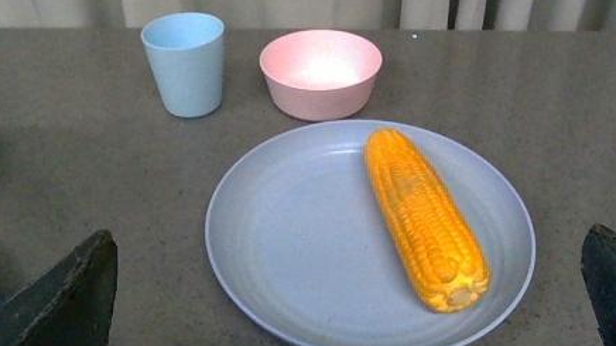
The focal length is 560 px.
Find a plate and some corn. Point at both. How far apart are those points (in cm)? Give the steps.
Plate: pixel (303, 254), depth ≈ 39.6 cm
Corn: pixel (440, 252), depth ≈ 33.9 cm
Gap across the image ≈ 8.4 cm
Depth gap = 39.6 - 33.9 = 5.7 cm
Distance = sqrt(gap across the image^2 + depth gap^2) = sqrt(8.4^2 + 5.7^2) = 10.2 cm
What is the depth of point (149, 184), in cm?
47.0
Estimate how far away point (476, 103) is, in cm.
56.6
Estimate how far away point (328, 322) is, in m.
0.350
